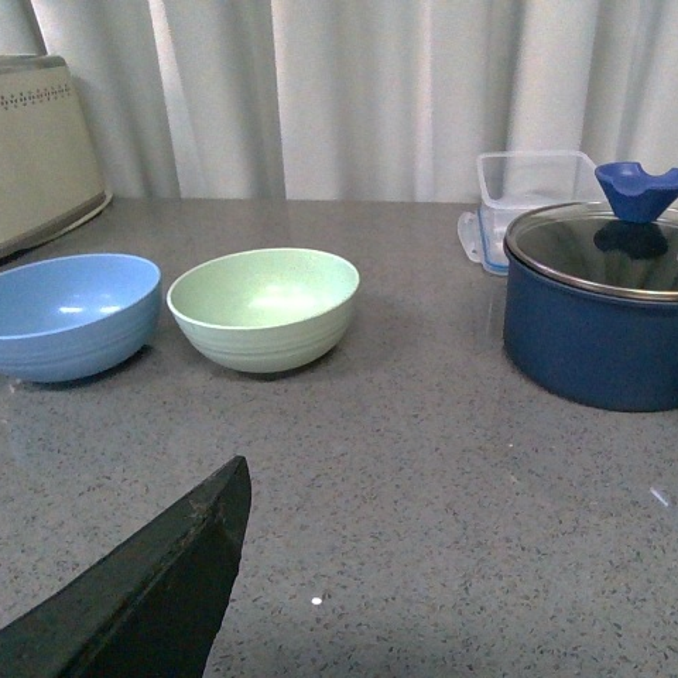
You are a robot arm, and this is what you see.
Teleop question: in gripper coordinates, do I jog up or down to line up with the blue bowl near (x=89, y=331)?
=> Down
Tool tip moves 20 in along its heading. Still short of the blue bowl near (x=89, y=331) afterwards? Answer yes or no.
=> No
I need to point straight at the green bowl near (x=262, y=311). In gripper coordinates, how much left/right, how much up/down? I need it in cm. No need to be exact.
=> Left 14 cm; down 14 cm
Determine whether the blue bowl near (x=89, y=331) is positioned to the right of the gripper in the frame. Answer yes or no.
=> No
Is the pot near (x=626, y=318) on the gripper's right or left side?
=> Right
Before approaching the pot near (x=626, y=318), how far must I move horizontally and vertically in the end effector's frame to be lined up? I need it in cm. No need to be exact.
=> Right 11 cm; down 8 cm
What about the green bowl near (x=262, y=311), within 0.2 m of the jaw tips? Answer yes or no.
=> No
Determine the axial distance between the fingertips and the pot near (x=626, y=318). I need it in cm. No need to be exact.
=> Approximately 21 cm
